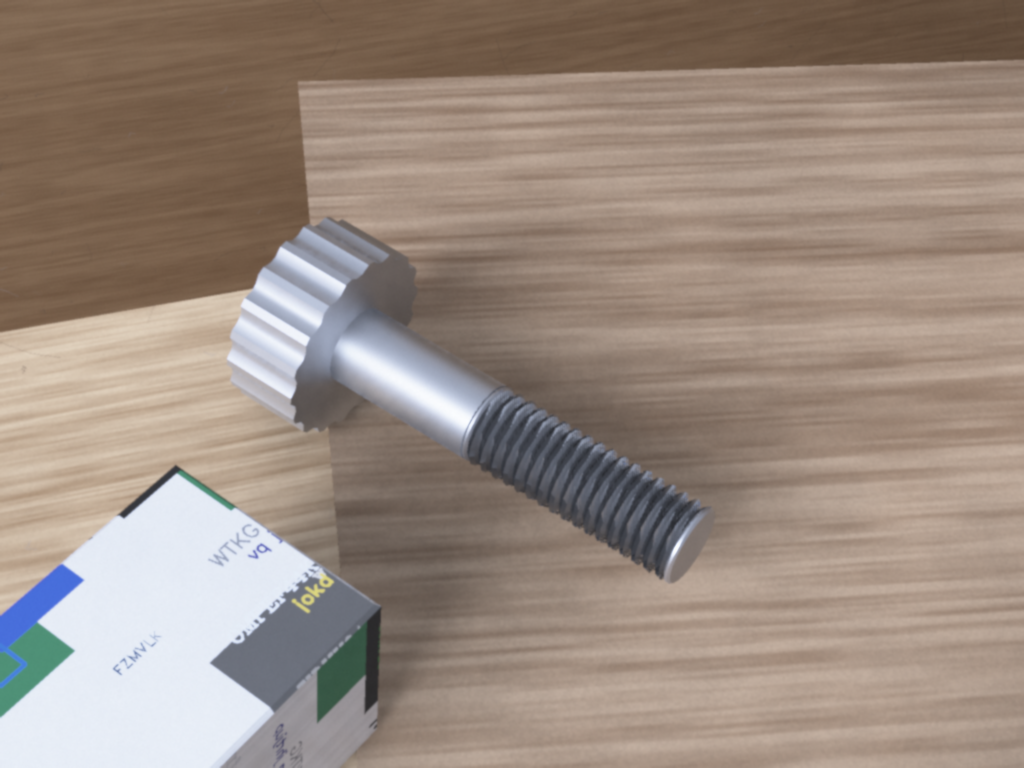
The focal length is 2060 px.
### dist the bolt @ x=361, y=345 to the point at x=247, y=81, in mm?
481

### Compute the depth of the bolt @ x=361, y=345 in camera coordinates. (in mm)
381

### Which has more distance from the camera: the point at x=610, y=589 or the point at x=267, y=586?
point at x=610, y=589

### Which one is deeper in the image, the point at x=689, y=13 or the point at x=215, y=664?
point at x=689, y=13

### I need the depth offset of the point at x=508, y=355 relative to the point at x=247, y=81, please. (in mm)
-424

